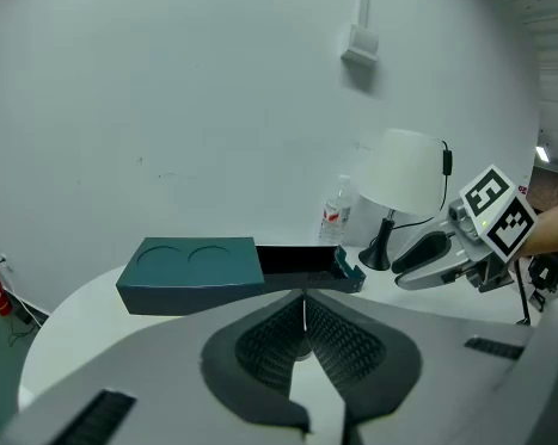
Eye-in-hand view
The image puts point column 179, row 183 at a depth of 0.43 meters.
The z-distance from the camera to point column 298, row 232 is 0.53 meters.
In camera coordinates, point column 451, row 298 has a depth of 0.33 meters.
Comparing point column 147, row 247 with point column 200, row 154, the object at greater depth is point column 200, row 154.
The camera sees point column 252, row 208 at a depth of 0.48 meters.
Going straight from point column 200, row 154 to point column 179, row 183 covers 0.09 meters.
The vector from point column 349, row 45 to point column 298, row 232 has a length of 0.52 meters.
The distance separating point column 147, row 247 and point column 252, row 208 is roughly 0.26 meters.
